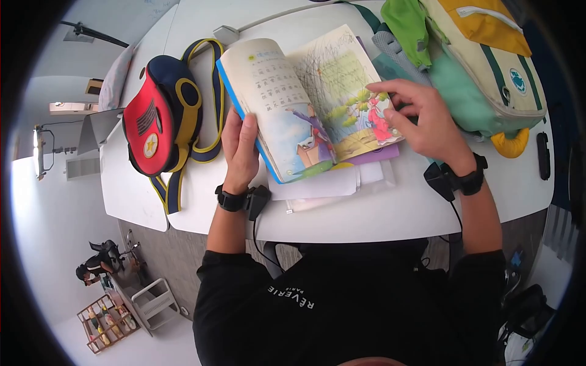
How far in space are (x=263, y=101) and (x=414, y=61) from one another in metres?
0.238

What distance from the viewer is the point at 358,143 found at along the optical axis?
0.248 meters

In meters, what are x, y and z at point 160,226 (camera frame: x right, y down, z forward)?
(-0.485, 0.154, 0.510)

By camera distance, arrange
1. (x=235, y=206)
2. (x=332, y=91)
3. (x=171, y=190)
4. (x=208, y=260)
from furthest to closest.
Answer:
(x=171, y=190), (x=208, y=260), (x=235, y=206), (x=332, y=91)

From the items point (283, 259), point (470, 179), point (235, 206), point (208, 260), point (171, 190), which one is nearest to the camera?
point (470, 179)

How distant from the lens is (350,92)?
0.785 ft

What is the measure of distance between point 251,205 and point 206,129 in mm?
229

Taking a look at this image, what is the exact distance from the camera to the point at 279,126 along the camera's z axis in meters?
0.222

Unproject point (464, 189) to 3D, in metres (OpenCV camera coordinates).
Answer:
(0.223, 0.010, 0.179)

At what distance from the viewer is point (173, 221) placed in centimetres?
47.5

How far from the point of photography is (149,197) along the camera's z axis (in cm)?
52.5

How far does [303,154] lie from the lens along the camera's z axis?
22.9 cm

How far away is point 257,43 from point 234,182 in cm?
20.9

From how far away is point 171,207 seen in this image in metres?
0.411

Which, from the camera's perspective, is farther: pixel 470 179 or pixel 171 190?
pixel 171 190

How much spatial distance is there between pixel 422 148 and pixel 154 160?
51.1 cm

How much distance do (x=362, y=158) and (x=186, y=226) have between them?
1.623 ft

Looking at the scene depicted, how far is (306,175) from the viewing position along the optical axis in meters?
0.237

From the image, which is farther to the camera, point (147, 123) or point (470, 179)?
point (147, 123)

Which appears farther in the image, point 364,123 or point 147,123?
point 147,123

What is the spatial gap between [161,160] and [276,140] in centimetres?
30.7

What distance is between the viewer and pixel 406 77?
23.5 cm

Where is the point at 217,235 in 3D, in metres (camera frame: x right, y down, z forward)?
(-0.159, 0.102, 0.329)
